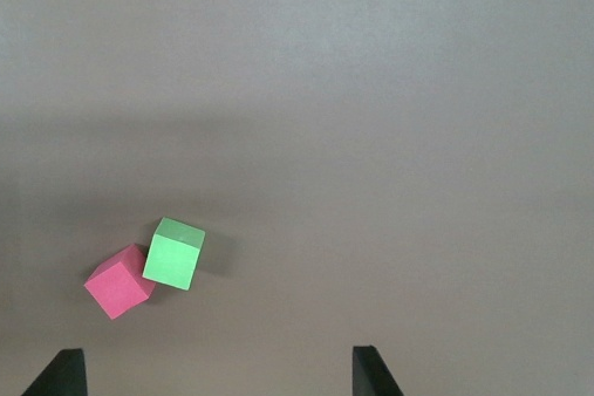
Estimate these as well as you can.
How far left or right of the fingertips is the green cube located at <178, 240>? Just about 7.2 cm left.
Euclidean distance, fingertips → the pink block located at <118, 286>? Distance is 43.0 cm.
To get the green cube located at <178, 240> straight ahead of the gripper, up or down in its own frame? Move down.
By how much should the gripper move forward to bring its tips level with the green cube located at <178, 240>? The green cube located at <178, 240>: 38.3 cm.
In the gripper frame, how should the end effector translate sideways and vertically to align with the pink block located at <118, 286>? Go 14.8 cm left and 10.6 cm down.
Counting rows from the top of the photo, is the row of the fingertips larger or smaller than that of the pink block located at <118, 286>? The row number is larger for the fingertips.
